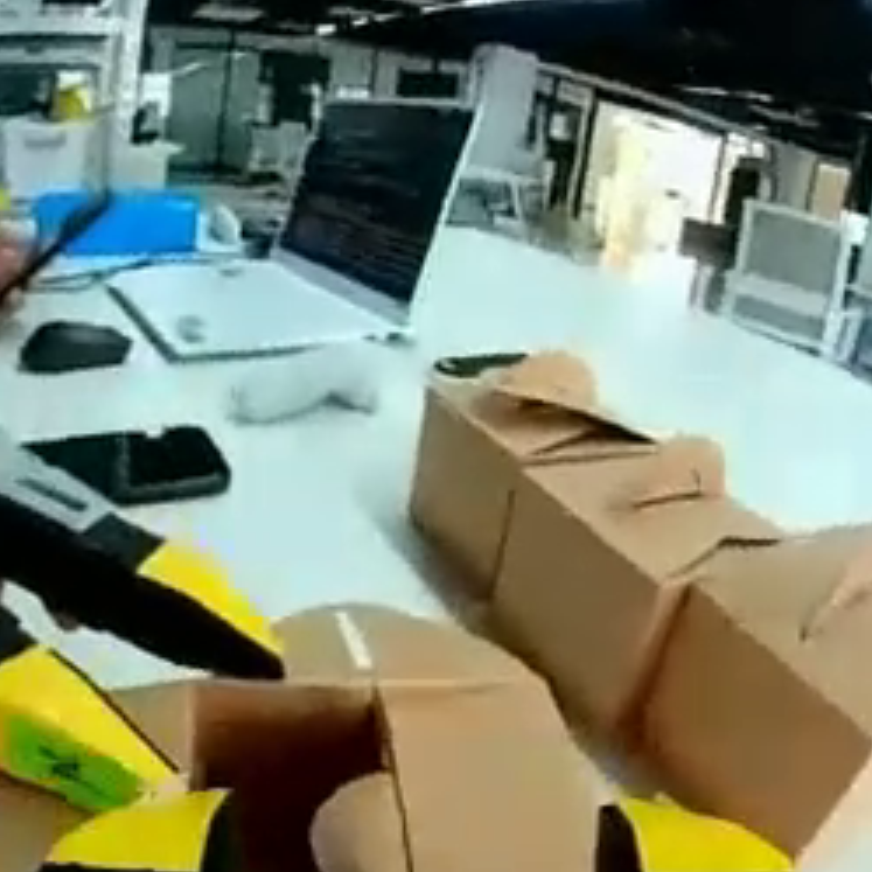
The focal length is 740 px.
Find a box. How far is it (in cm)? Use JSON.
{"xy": [509, 421], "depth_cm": 36.7}
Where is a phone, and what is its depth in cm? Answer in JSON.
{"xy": [134, 471], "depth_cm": 42.0}
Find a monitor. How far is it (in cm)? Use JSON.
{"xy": [383, 166], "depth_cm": 79.9}
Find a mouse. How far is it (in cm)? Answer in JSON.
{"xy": [64, 348], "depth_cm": 57.7}
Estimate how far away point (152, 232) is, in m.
1.074
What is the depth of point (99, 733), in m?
0.131
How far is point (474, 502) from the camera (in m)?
0.372
